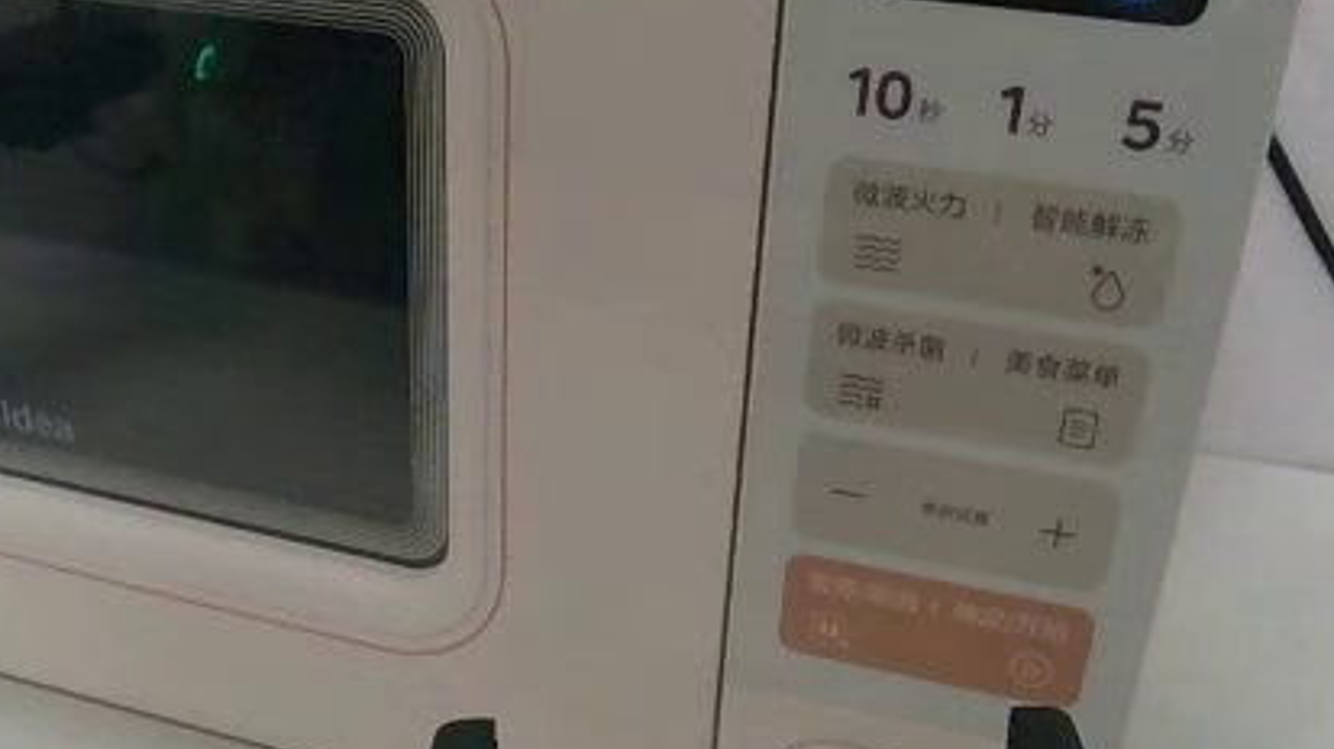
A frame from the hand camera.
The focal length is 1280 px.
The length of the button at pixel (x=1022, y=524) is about 2.3 inches.
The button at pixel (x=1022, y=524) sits 9.2 inches from the camera.
